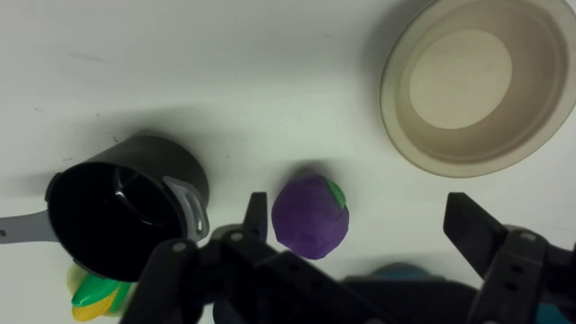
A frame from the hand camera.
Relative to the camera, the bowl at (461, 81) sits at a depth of 0.300 m.
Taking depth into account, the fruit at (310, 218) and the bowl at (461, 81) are 0.185 m apart.
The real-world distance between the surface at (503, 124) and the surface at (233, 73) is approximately 0.250 m.
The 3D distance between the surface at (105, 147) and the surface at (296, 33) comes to 0.220 m.
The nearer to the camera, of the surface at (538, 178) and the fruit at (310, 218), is the fruit at (310, 218).
